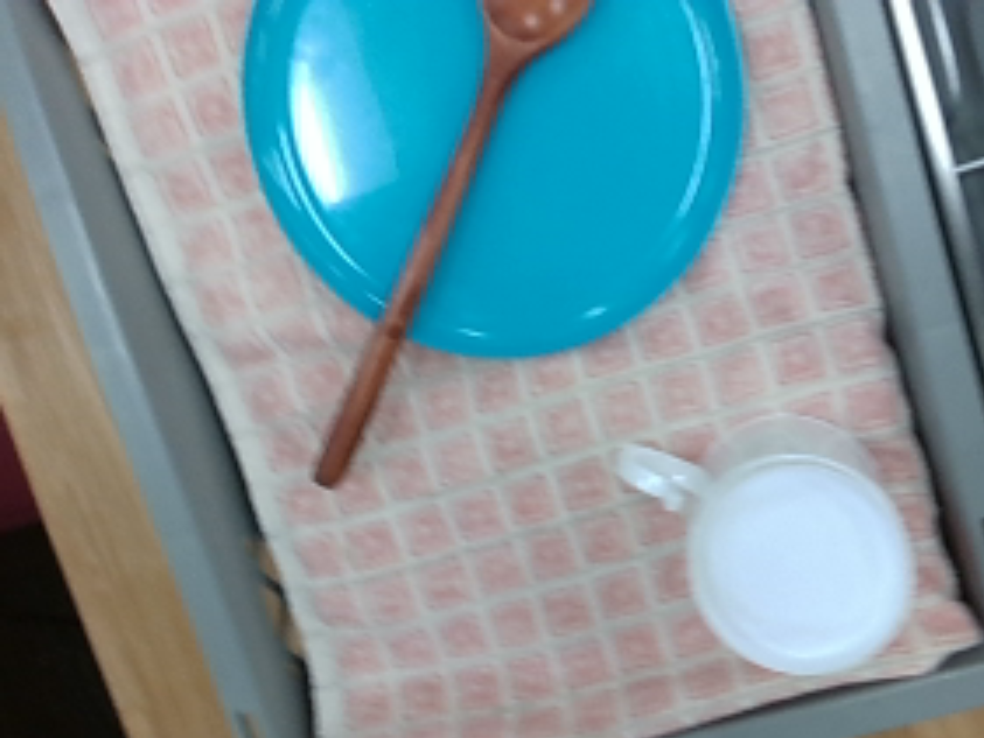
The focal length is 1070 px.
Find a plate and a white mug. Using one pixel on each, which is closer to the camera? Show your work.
Plate: at (604, 176), depth ≈ 38.6 cm
White mug: at (800, 547), depth ≈ 33.0 cm
Comparison: 33.0 < 38.6
Closer: white mug
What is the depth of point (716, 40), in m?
0.370
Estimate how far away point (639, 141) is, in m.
0.382
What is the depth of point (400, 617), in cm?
42.1
